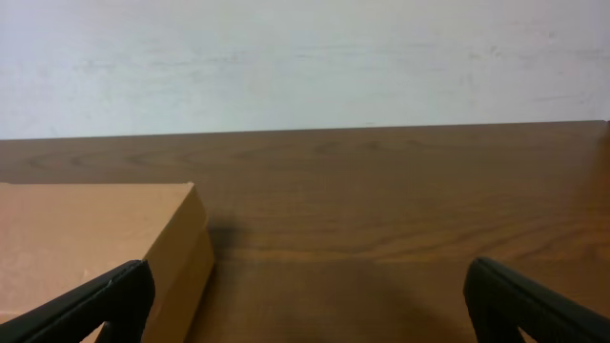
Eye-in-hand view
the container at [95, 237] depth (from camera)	8.7 in
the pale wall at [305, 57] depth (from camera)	21.4 in
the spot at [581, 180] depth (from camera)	16.7 in
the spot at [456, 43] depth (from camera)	20.7 in
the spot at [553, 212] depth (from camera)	14.5 in
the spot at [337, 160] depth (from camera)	20.0 in
